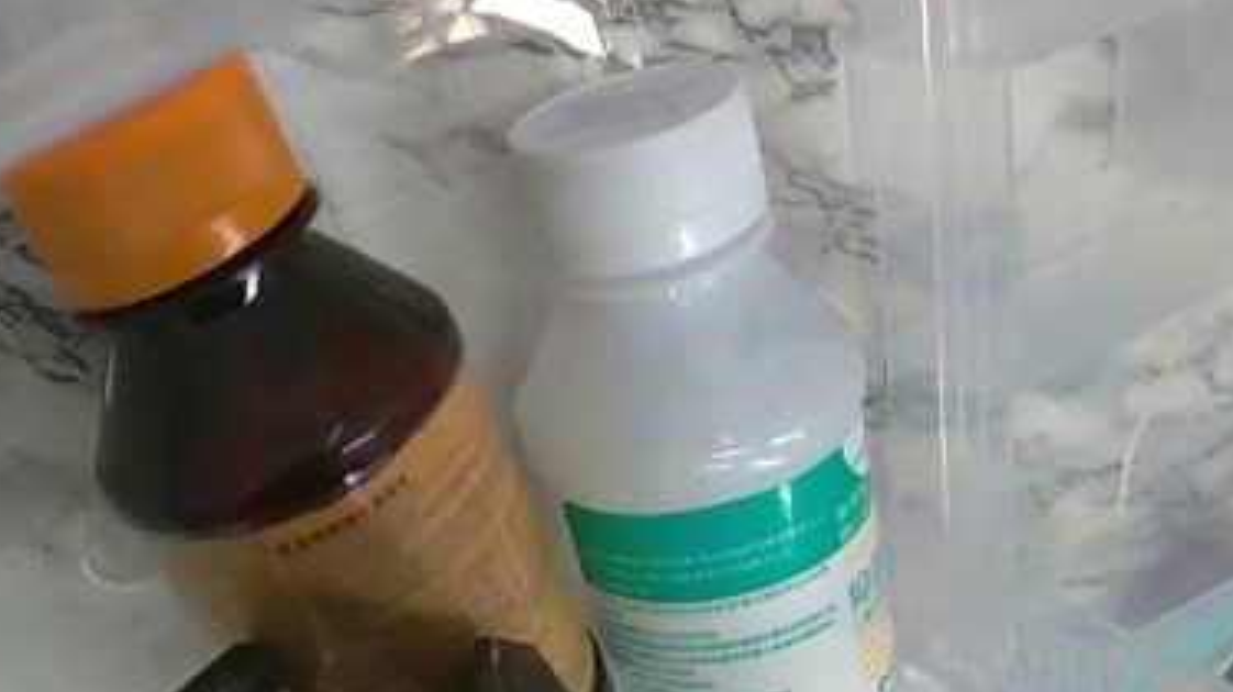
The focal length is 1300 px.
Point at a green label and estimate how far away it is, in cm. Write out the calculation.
Location: (756, 542)
Opposite edges: (584, 566), (871, 509)
Span in the image = sqrt((871 - 584)^2 + (566 - 509)^2) = 293 px
True span ≈ 3.8 cm
Distance from the camera = focal length * true span / span in the image = 1300 * 3.8 / 293 = 16.9 cm
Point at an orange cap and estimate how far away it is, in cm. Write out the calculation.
Location: (133, 209)
Opposite edges: (40, 253), (282, 132)
Span in the image = sqrt((282 - 40)^2 + (253 - 132)^2) = 271 px
True span ≈ 2.7 cm
Distance from the camera = focal length * true span / span in the image = 1300 * 2.7 / 271 = 13.0 cm
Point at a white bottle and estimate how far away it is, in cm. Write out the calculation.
Location: (690, 406)
Opposite edges: (551, 490), (862, 391)
Span in the image = sqrt((862 - 551)^2 + (490 - 391)^2) = 326 px
True span ≈ 4.0 cm
Distance from the camera = focal length * true span / span in the image = 1300 * 4.0 / 326 = 16.0 cm
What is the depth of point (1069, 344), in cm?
23.6
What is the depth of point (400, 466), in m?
0.136
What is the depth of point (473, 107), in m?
0.172
